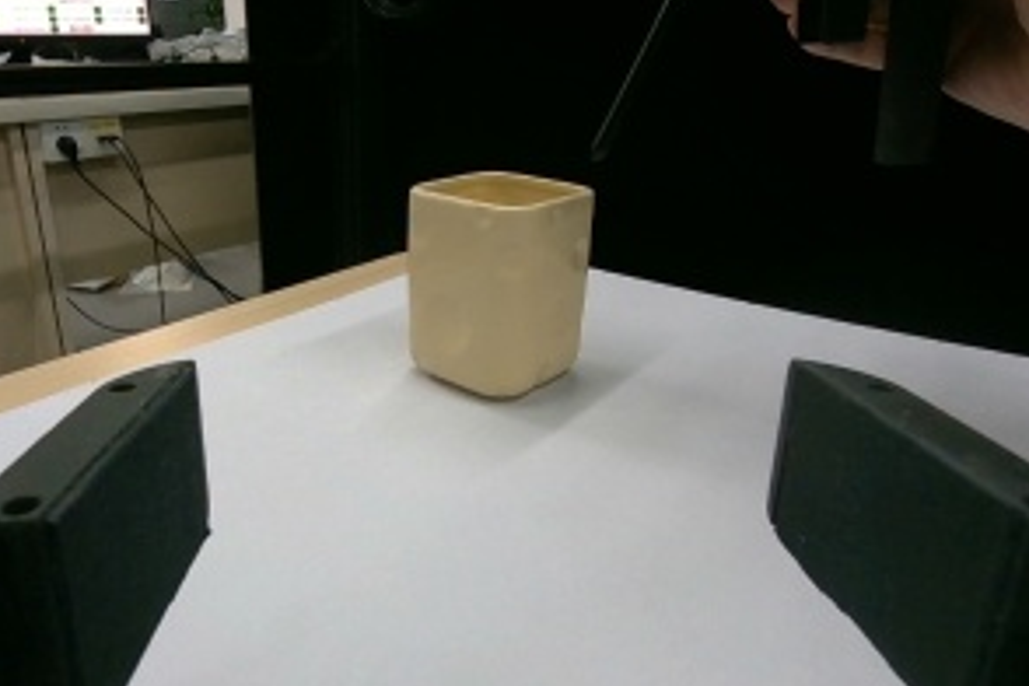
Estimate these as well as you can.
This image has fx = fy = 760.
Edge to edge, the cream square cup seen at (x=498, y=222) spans 9.5 cm.
